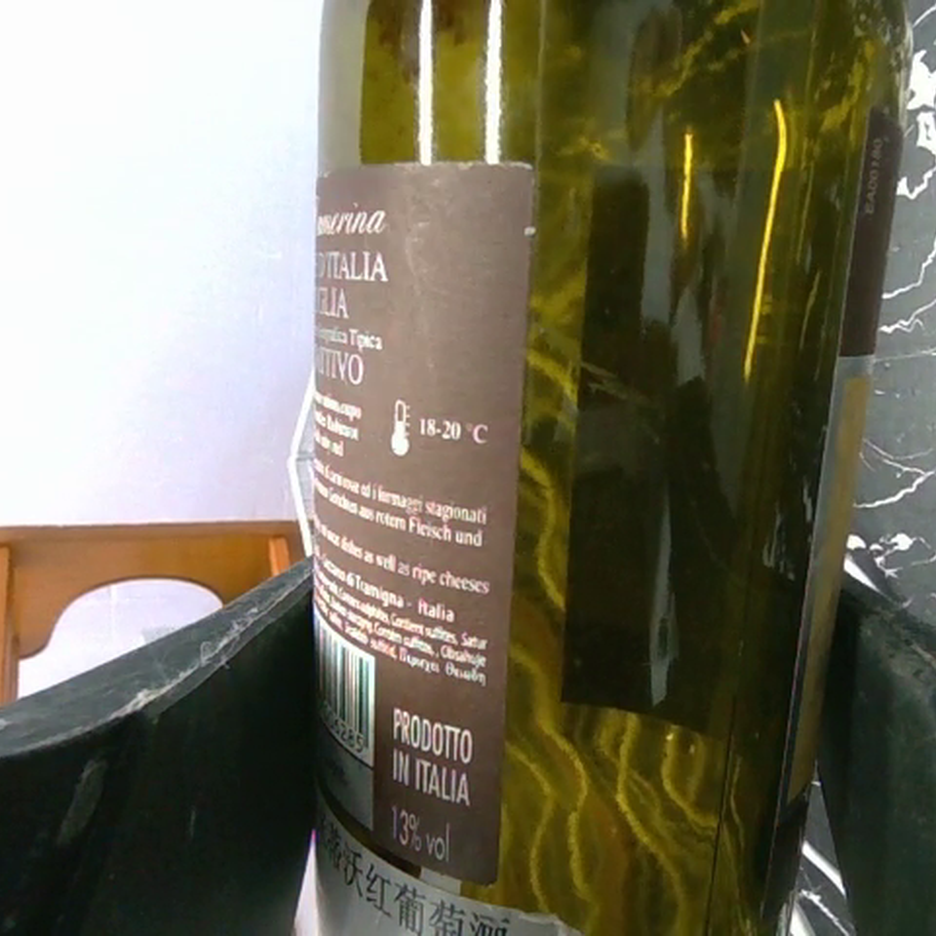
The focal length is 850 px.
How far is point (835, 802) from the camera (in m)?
0.125
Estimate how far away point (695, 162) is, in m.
0.079
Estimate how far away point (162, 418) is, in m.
0.586
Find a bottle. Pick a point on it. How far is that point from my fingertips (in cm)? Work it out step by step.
Where the fingertips would meet: at (571, 577), depth: about 14.9 cm
Bottle: at (609, 176), depth: about 7.8 cm
Forward = object depth - fingertip depth = 7.8 - 14.9 = -7.1 cm
Right of the fingertips: about 0.5 cm
Down from the fingertips: about -4.6 cm
Total distance = sqrt(forward^2 + right^2 + down^2) = sqrt((-7.1)^2 + 0.5^2 + (-4.6)^2) = 8.5 cm
